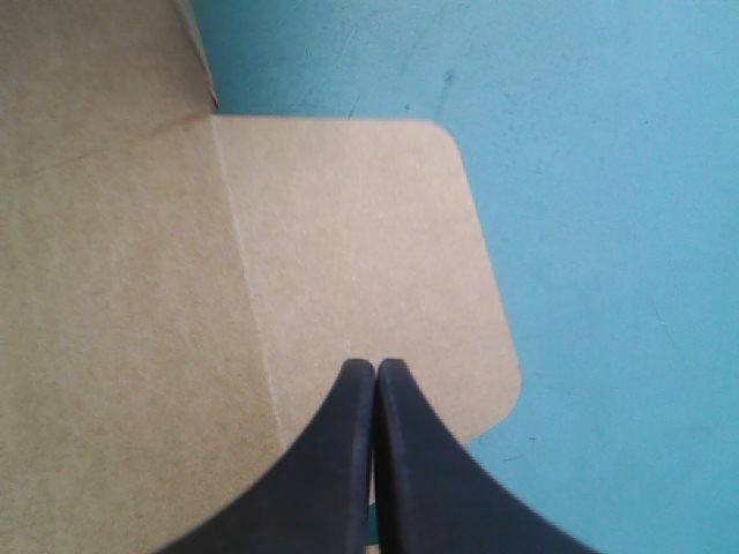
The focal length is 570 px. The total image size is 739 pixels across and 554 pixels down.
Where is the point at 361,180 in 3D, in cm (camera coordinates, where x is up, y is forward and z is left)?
(4.2, 34.3, 0.4)

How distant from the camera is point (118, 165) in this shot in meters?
0.330

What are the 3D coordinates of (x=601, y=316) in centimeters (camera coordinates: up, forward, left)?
(-3.8, 33.1, -13.4)

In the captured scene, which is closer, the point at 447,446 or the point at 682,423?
the point at 447,446

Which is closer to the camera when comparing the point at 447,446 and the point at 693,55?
the point at 447,446

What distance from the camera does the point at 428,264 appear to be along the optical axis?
32.9cm

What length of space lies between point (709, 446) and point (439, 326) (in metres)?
0.159

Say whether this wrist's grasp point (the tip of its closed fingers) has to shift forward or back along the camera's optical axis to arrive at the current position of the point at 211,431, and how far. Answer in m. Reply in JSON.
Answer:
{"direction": "forward", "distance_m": 0.163}

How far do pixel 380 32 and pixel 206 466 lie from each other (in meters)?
0.287

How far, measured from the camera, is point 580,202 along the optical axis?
354 mm

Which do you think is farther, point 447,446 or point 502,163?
point 502,163

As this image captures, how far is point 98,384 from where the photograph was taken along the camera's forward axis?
290 millimetres

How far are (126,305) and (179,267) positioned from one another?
0.108ft

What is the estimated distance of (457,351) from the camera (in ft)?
1.032

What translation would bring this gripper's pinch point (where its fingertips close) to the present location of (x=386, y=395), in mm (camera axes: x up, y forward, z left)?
(6, -21, -2)

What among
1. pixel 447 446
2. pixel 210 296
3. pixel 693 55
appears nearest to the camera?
pixel 447 446

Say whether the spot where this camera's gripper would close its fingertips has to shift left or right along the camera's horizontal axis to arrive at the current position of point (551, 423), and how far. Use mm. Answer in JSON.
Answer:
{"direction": "right", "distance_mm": 97}

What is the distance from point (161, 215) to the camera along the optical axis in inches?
12.63

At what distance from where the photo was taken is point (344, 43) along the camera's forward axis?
38.1 cm

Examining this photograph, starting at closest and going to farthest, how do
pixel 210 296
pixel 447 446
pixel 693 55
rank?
pixel 447 446
pixel 210 296
pixel 693 55

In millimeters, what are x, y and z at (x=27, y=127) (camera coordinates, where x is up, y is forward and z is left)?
(71, 332, 197)

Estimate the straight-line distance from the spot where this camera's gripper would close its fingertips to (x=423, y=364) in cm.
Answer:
19.0

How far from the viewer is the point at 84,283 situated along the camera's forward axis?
30.5 centimetres

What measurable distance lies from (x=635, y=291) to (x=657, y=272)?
0.063ft

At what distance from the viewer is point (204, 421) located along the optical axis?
28.7cm

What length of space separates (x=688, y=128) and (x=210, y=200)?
0.308 metres

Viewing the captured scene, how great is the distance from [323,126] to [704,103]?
0.255 m
